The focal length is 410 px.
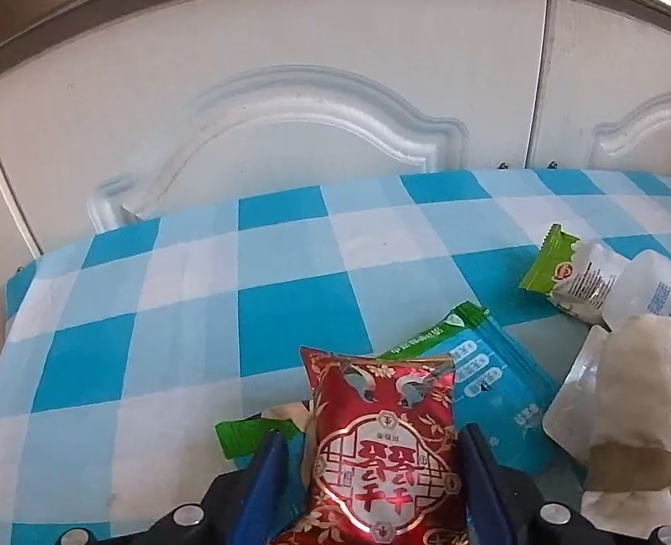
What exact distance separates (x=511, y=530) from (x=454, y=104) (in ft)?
0.91

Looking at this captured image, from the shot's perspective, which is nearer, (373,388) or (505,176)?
(373,388)

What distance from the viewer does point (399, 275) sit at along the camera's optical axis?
0.20 meters

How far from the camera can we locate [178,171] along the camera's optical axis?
0.27 meters

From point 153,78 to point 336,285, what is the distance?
17.9 cm

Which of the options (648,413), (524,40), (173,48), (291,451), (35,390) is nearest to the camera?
(648,413)

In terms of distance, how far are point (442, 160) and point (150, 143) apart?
8.38 inches

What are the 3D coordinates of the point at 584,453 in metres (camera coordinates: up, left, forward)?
(-0.057, -0.081, 0.105)

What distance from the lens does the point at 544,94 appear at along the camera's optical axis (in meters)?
0.27

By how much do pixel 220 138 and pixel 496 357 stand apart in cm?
21.8

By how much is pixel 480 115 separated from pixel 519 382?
0.22 meters

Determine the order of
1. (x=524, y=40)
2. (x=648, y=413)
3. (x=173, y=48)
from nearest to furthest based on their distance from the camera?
(x=648, y=413) → (x=173, y=48) → (x=524, y=40)

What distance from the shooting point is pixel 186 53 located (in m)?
0.22

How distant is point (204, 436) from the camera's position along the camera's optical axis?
0.460 feet

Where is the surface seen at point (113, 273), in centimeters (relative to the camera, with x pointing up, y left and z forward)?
(0.4, 13.8, 22.7)

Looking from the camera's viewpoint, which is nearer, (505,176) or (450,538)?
(450,538)

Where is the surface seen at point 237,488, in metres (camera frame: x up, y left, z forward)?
(-0.051, 0.025, 0.086)

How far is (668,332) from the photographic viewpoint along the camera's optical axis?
0.287 ft

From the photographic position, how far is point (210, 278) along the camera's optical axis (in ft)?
0.70

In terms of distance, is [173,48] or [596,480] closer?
[596,480]

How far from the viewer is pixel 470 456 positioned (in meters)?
0.09

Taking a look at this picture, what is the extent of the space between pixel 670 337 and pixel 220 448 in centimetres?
15.5

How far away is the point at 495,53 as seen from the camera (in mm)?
250
